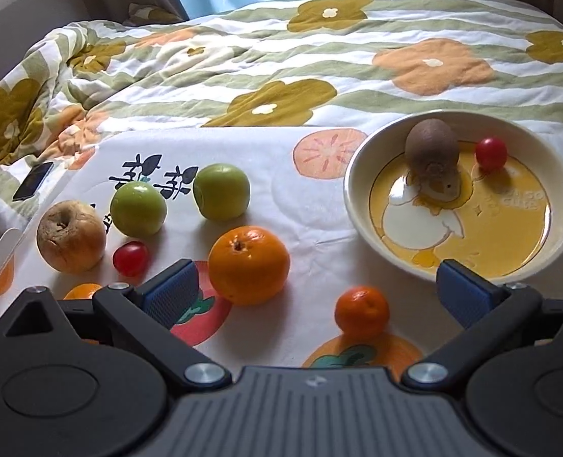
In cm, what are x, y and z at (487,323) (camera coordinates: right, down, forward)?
(4.4, 2.2, 7.2)

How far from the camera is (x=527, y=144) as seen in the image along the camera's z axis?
29.2 centimetres

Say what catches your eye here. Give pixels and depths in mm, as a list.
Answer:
- kiwi (432,139): 304 mm
- tangerine (362,311): 237 mm
- cherry tomato (491,153): 297 mm

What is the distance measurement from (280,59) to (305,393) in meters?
1.012

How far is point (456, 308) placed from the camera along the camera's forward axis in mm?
115

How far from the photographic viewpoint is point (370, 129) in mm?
660

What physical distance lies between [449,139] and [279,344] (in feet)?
0.725

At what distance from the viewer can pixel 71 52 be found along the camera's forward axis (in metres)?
1.039

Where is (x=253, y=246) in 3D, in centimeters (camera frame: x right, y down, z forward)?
(-2.0, 1.2, 26.7)

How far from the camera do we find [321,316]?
0.889 feet

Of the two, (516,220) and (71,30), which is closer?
(516,220)

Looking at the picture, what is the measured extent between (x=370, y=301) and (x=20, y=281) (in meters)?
0.371

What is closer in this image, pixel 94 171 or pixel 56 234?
pixel 56 234

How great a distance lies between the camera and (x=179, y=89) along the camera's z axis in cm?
96.3

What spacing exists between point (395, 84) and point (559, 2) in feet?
3.061

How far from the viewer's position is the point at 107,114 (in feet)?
3.204

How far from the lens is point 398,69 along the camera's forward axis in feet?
2.559

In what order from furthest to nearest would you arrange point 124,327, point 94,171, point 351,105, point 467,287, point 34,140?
1. point 34,140
2. point 351,105
3. point 94,171
4. point 467,287
5. point 124,327
